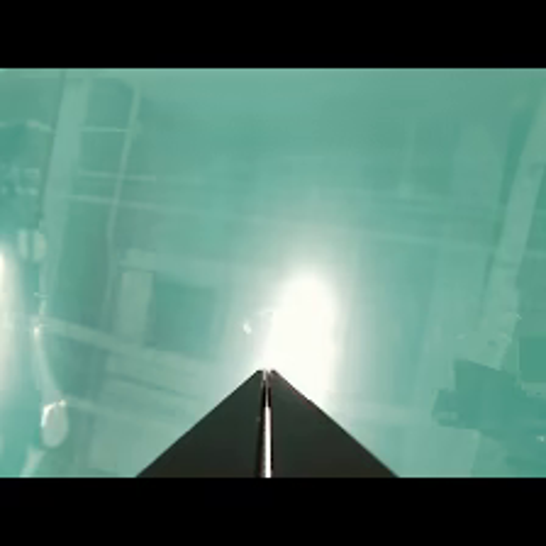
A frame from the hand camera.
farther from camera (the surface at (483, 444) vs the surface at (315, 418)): the surface at (483, 444)
